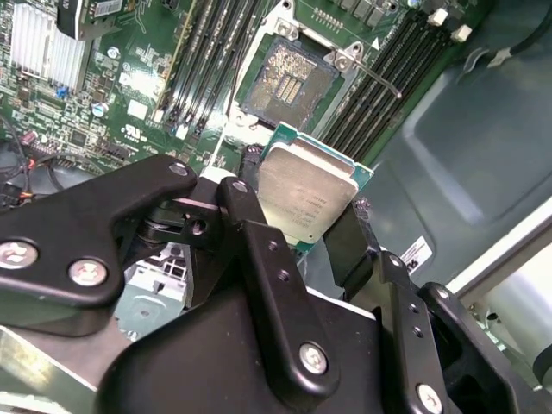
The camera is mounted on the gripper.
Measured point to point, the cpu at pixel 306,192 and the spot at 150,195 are 0.074 m apart.
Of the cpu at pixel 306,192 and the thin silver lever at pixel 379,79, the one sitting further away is the thin silver lever.
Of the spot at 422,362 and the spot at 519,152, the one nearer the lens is the spot at 422,362.
